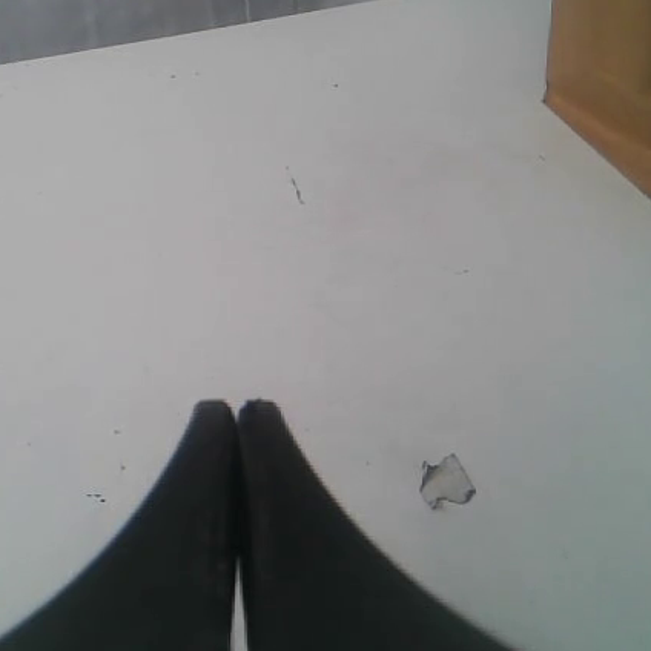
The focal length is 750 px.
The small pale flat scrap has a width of 1.9 cm.
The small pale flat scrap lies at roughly 29.3 cm from the camera.
